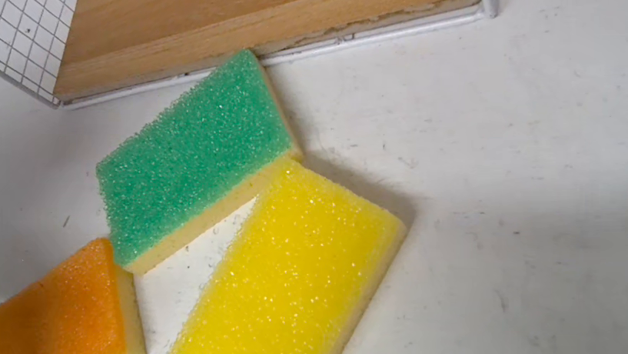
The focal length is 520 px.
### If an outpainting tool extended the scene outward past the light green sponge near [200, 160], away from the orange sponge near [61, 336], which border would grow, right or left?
Right.

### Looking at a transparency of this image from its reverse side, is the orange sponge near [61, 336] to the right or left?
Right.

